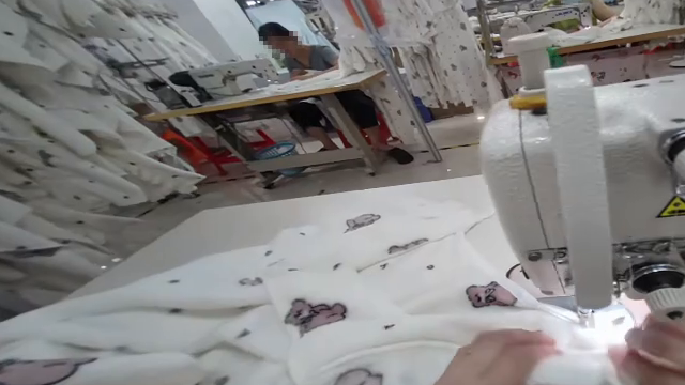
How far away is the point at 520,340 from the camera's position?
0.183m

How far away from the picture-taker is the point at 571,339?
0.628ft

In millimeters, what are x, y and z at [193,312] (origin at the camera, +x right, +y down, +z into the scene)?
(-116, 139, 403)

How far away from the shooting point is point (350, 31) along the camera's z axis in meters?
1.947

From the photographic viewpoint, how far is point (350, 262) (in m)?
0.398

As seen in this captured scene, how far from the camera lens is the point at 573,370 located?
0.148 m

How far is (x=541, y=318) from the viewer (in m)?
0.219

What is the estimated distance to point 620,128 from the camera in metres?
0.086

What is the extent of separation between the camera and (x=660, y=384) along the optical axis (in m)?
0.118

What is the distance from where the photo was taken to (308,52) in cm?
242.5
